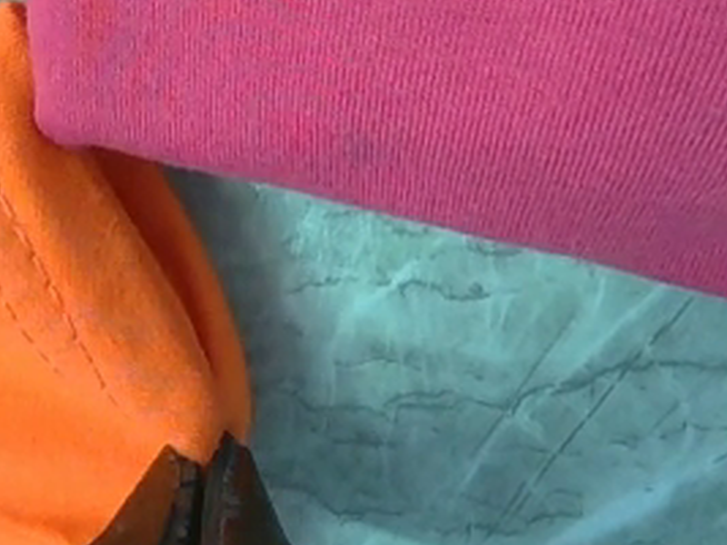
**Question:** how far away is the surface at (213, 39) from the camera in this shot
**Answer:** Looks like 10.3 cm.

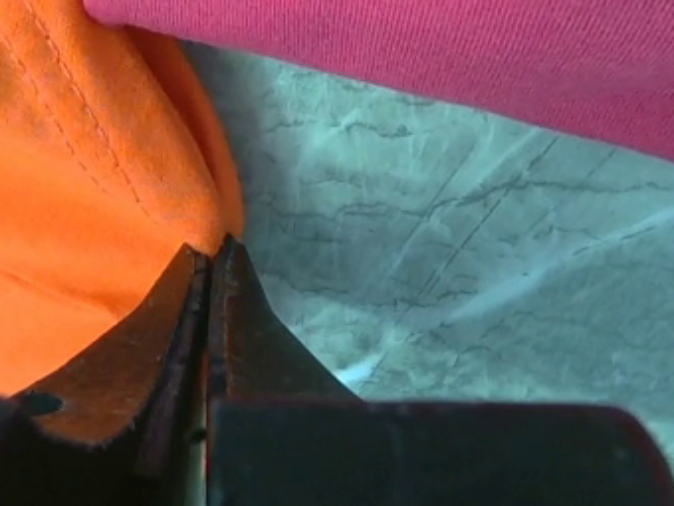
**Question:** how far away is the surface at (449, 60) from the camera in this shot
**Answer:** Looks like 10.2 cm.

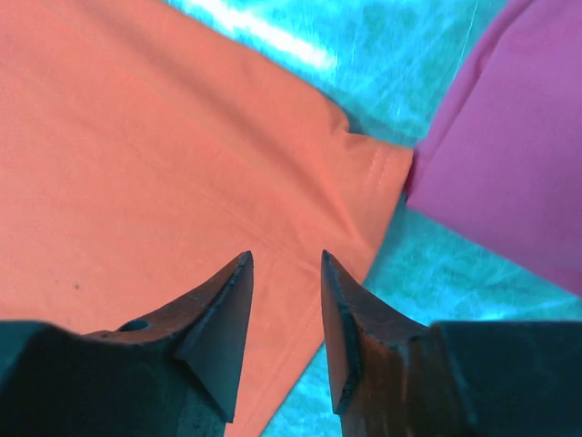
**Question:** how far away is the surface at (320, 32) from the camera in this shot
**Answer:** Looks like 19.0 cm.

